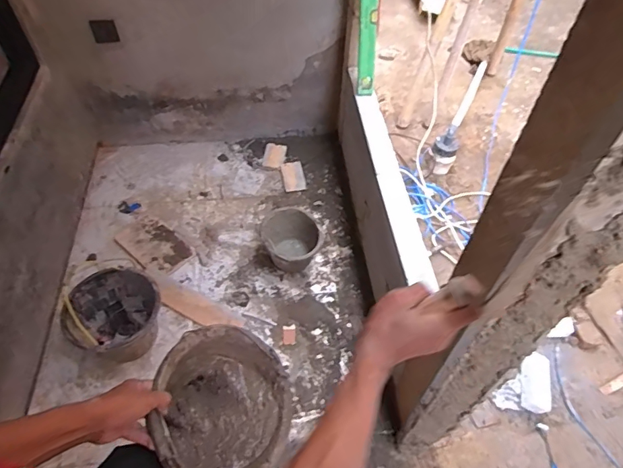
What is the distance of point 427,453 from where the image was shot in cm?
137.4

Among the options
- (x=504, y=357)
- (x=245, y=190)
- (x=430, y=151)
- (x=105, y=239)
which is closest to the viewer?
(x=504, y=357)

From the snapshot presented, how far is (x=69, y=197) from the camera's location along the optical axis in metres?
1.72

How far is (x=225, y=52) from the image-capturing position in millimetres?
1783

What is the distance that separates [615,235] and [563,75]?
21.3 cm

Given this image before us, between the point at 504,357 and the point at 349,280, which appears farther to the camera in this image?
the point at 349,280

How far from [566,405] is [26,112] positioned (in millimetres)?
2036

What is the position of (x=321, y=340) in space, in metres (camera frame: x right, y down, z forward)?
(0.034, 0.353, 1.520)

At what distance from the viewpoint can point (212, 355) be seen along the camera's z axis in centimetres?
80.9

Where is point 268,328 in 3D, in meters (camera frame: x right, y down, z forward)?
(-0.146, 0.321, 1.546)

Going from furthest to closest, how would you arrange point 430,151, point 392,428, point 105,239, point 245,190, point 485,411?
point 430,151 → point 245,190 → point 105,239 → point 485,411 → point 392,428

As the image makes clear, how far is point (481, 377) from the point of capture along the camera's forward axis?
0.97 meters

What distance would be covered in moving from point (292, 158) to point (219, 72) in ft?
1.53

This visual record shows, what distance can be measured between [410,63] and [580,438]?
6.871 feet

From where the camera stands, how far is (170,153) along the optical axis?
204.4cm

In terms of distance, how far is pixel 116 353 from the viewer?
1.40 meters

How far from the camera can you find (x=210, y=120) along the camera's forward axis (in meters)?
1.99

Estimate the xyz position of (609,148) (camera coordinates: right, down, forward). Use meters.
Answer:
(0.292, -0.083, 0.447)

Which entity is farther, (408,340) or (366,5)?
(366,5)

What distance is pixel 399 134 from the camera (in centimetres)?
236.3

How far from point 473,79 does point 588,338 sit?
1.51 meters

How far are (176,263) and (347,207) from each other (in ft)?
2.29

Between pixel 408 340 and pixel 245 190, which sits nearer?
pixel 408 340
